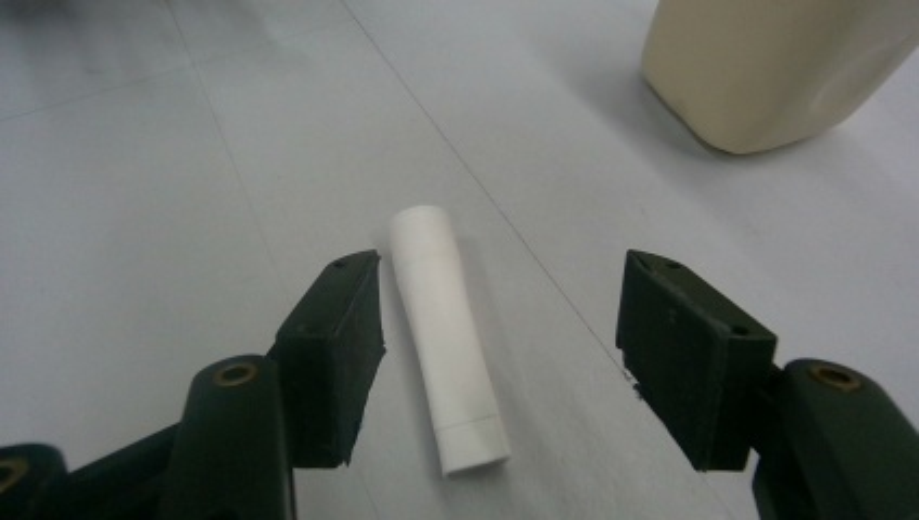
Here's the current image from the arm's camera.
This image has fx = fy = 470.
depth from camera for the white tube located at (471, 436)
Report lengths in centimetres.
Depth: 13.1 centimetres.

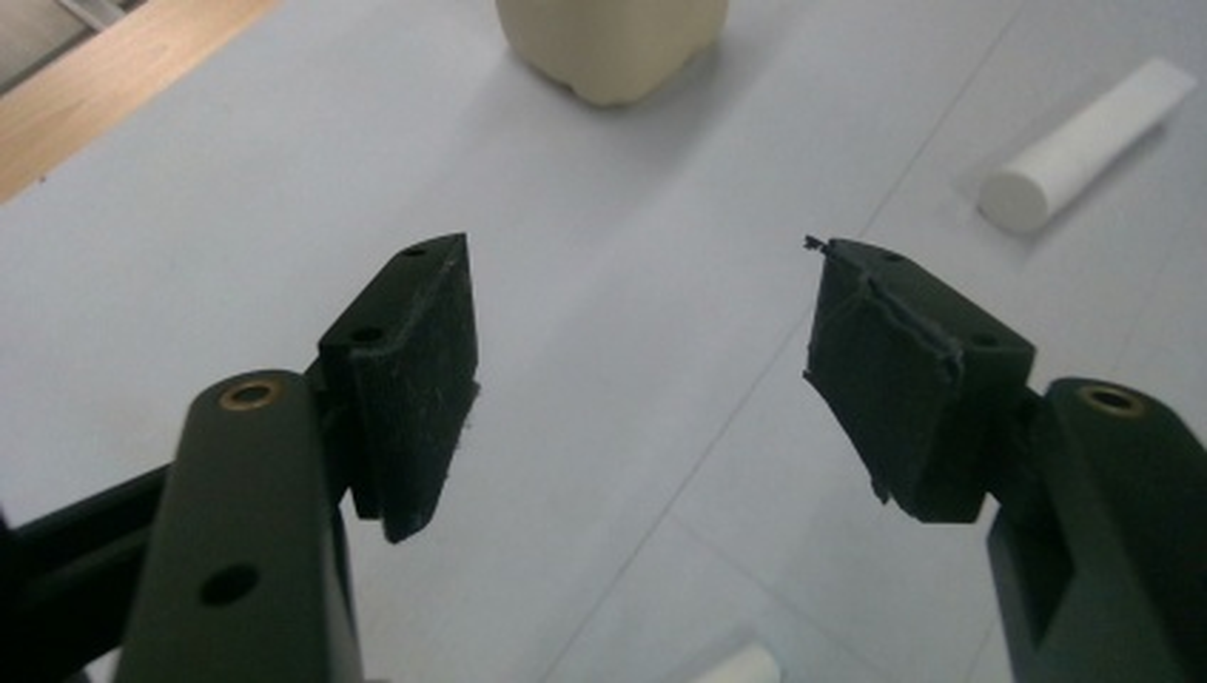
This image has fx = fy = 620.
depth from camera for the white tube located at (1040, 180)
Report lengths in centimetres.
Depth: 20.8 centimetres.

